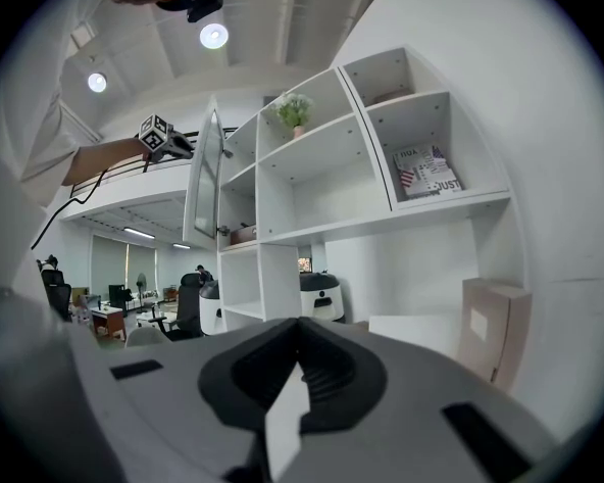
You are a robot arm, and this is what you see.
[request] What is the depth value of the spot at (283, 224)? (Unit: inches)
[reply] 24.9
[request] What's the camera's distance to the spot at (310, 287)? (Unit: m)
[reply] 1.270
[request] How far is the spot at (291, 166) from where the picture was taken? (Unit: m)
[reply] 0.598
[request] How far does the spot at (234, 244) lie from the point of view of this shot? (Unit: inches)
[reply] 25.3
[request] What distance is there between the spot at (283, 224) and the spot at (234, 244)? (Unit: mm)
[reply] 237
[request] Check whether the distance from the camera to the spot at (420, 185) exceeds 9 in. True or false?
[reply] True.
